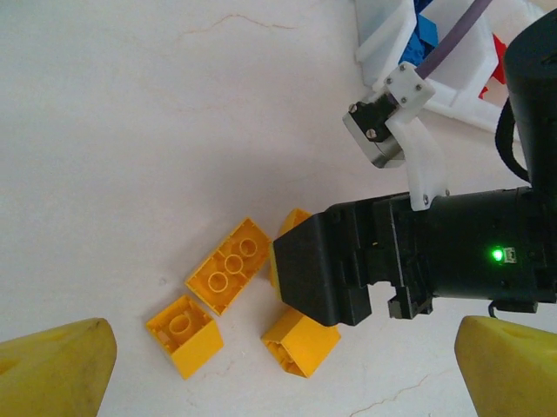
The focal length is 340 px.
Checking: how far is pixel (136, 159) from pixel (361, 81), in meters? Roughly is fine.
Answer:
0.25
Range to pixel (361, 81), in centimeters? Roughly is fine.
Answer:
37
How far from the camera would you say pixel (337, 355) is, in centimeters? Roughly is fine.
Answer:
27
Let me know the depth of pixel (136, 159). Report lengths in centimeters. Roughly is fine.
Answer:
24
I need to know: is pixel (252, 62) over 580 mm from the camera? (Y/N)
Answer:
N.
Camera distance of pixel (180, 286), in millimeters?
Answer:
230
